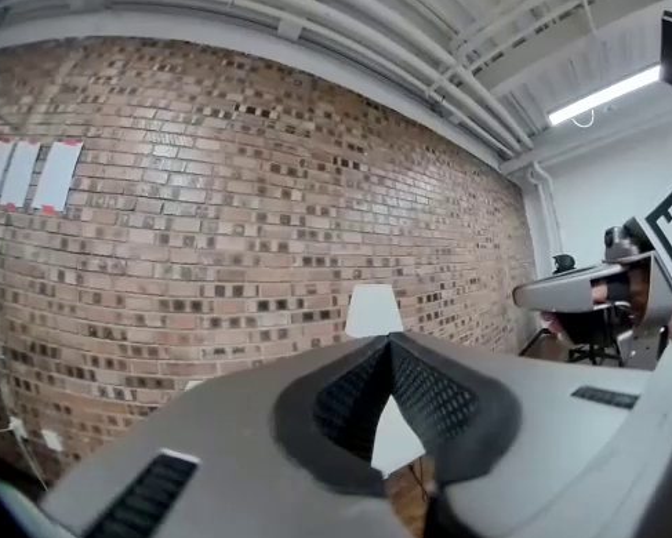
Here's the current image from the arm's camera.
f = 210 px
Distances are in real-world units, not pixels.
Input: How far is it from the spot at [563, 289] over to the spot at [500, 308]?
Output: 2.05 metres
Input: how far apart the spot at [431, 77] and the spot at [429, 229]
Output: 1.06 metres
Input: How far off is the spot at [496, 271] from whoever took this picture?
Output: 1.60 metres
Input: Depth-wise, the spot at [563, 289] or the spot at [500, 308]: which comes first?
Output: the spot at [563, 289]
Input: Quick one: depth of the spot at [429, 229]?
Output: 1.24 metres
